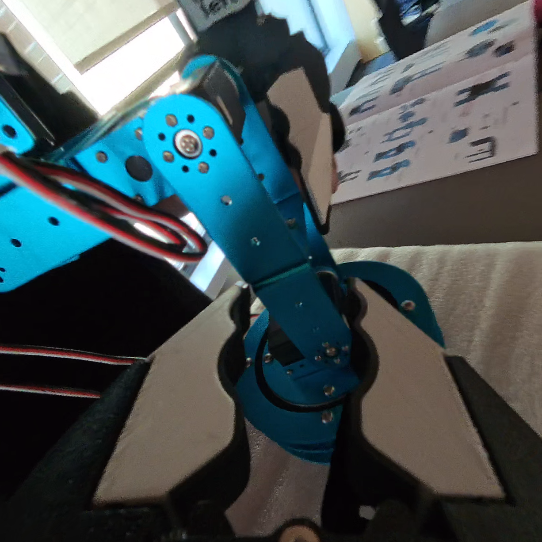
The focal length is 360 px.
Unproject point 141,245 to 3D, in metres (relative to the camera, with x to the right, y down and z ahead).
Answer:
(-0.038, -0.007, 0.113)

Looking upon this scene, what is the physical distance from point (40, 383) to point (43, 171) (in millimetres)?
269

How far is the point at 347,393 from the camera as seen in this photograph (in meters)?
0.16

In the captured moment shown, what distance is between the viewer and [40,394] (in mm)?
298

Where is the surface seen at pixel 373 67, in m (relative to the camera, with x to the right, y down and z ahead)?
(1.209, -2.286, 4.352)

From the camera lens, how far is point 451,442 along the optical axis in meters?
0.06

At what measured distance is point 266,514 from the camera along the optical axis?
21.2 cm

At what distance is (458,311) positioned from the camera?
24.5cm

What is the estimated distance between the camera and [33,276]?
0.464 ft

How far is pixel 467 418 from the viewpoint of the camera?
0.225 feet

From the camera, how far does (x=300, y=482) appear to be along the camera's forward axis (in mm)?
215

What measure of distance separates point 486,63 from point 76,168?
0.55 m

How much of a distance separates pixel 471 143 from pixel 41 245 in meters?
0.41

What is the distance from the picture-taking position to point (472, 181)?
1.126ft

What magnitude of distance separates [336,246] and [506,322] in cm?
19.9

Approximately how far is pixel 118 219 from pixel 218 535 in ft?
0.30

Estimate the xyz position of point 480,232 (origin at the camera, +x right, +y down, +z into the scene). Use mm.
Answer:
(176, -31, 289)
